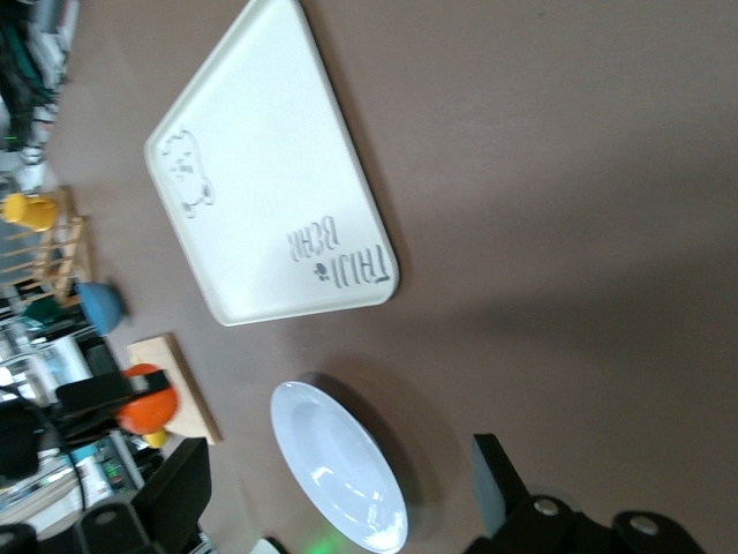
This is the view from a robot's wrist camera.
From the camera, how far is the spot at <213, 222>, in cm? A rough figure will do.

56 cm

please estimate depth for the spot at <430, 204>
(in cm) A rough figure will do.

32 cm

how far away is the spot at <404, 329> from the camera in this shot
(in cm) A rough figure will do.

39 cm

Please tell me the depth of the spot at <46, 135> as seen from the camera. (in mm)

985 mm

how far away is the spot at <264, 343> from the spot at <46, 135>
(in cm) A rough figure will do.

81 cm

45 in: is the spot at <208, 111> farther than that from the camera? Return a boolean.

false

